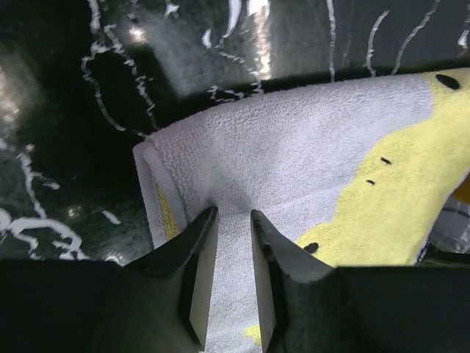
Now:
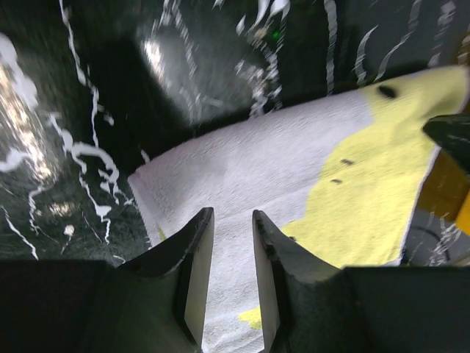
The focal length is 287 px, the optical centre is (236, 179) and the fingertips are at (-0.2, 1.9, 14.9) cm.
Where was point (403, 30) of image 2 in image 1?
[417, 18]
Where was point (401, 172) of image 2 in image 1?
[432, 179]
